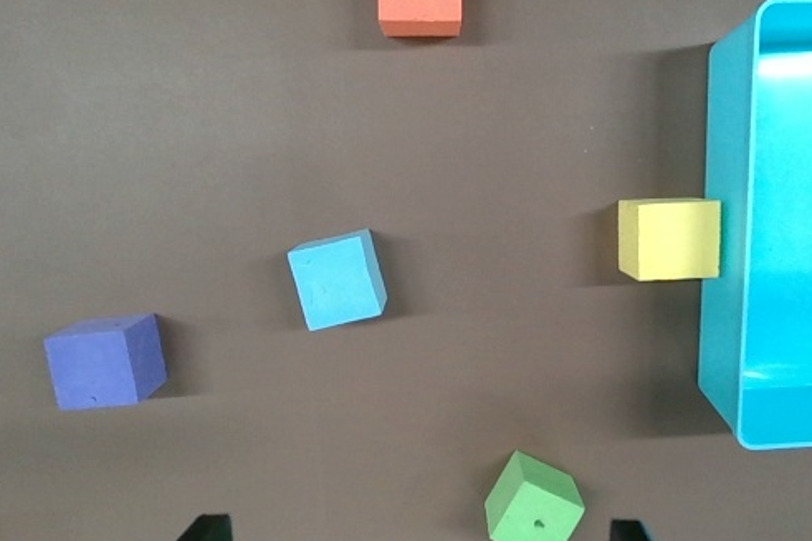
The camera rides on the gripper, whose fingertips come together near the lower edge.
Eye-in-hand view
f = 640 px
the blue block at (106, 363) sideways correction (centimetres):
26.3 to the left
the blue block at (106, 363) distance to camera (centimetres):
48.7
